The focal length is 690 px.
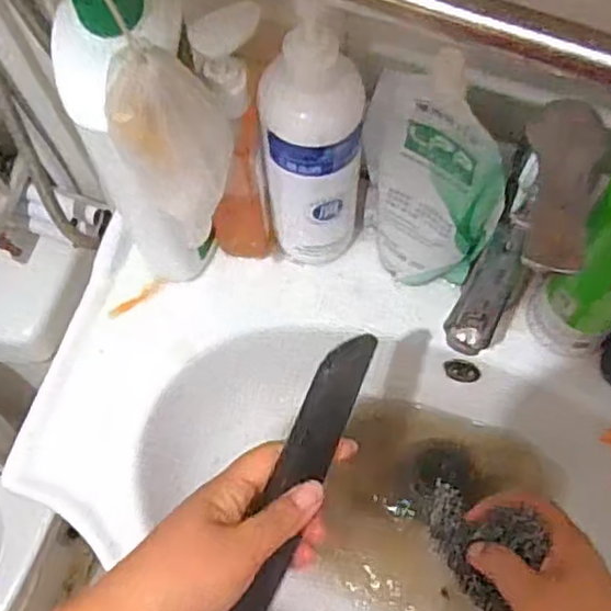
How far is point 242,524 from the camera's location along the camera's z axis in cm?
33.4

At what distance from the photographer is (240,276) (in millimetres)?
592

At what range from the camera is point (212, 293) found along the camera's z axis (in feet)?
1.915

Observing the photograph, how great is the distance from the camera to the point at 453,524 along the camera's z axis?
1.378ft

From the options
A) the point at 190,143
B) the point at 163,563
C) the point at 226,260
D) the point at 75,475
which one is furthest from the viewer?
the point at 226,260

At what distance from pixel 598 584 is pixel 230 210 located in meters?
0.386

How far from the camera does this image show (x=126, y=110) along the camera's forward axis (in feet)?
1.224

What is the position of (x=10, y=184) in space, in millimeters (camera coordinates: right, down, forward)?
(-297, -113, 755)

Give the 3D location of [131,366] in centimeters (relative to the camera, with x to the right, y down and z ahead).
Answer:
(-13.6, 5.2, 55.1)

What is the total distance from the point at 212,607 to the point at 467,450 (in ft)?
1.161

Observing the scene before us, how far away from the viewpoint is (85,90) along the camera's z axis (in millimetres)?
416

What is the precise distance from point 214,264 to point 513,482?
1.060 feet

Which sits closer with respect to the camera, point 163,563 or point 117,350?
point 163,563

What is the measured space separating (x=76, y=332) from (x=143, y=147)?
0.227 m

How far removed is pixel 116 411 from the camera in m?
0.539

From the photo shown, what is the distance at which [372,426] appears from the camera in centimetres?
62.8

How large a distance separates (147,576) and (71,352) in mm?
280

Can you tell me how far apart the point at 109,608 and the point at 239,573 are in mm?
62

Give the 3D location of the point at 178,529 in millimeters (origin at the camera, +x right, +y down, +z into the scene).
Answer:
(-63, 111, 331)

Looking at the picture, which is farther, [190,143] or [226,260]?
[226,260]

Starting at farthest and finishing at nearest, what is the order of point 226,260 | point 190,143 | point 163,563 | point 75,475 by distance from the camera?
point 226,260 → point 75,475 → point 190,143 → point 163,563

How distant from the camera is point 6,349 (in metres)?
0.811
